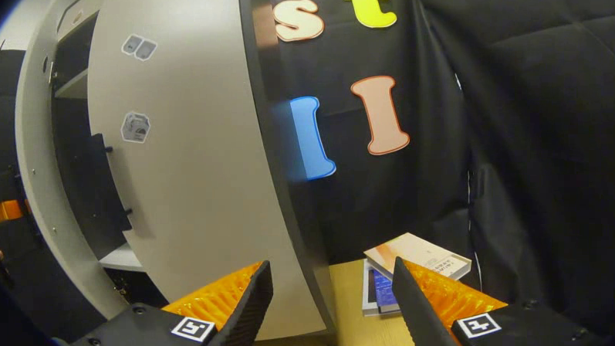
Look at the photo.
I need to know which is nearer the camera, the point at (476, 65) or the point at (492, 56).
The point at (492, 56).
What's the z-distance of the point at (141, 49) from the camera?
23.3 cm.
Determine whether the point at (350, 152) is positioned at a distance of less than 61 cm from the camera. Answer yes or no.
No.
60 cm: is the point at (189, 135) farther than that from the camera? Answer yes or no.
No.
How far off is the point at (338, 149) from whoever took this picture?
80.7 cm.
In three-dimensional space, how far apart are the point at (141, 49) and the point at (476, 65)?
88.8 cm.
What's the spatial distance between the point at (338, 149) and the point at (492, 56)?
61.8 cm.
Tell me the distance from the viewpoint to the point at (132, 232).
28.9 cm.
